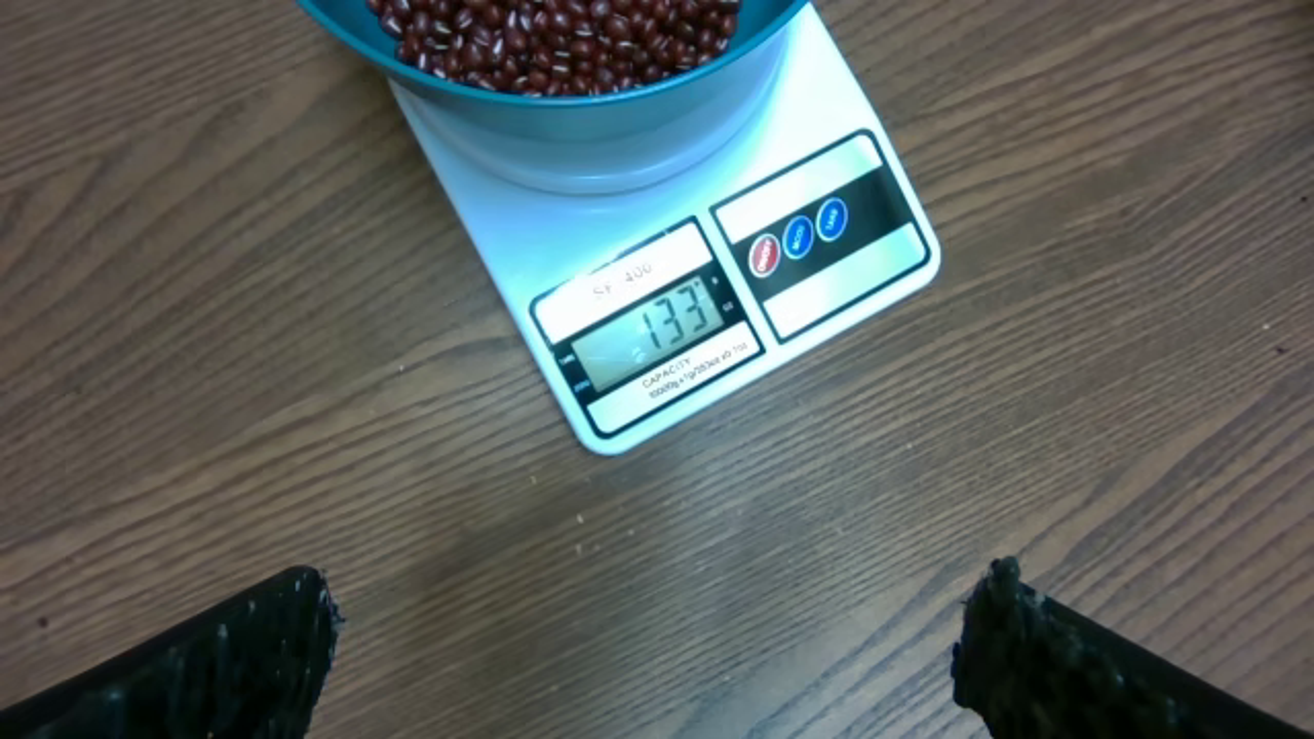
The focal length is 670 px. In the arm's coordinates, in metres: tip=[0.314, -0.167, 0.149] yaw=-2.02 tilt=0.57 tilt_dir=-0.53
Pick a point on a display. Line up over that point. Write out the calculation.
Display: at (672, 319)
Spot straight below the gripper: (634, 510)
Error right in the picture ≈ 0.012 m
Error up in the picture ≈ 0.069 m
Picture right, in the arm's axes = (cos(yaw), sin(yaw)) = (cos(-2.02), sin(-2.02)) = (-0.434, -0.901)
Picture up, in the arm's axes = (-sin(yaw), cos(yaw)) = (0.901, -0.434)
Move = error right * picture right + error up * picture up = 0.012 * (-0.434, -0.901) + 0.069 * (0.901, -0.434) = (0.057, -0.041) m
New position = tip + move = (0.314, -0.167) + (0.057, -0.041) = (0.371, -0.208) m
Length of the move = sqrt(0.057^2 + (-0.041)^2) = 0.070 m
Lined up to begin with (within 0.02 m)? 0.070 >= 0.02, so no
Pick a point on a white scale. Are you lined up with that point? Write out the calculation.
White scale: at (694, 253)
Spot straight below the gripper: (634, 510)
Error right in the picture ≈ 0.020 m
Error up in the picture ≈ 0.092 m
Picture right, in the arm's axes = (cos(yaw), sin(yaw)) = (cos(-2.02), sin(-2.02)) = (-0.434, -0.901)
Picture up, in the arm's axes = (-sin(yaw), cos(yaw)) = (0.901, -0.434)
Move = error right * picture right + error up * picture up = 0.020 * (-0.434, -0.901) + 0.092 * (0.901, -0.434) = (0.074, -0.058) m
New position = tip + move = (0.314, -0.167) + (0.074, -0.058) = (0.388, -0.225) m
Length of the move = sqrt(0.074^2 + (-0.058)^2) = 0.094 m
Lined up (within 0.02 m)? 0.094 >= 0.02, so no
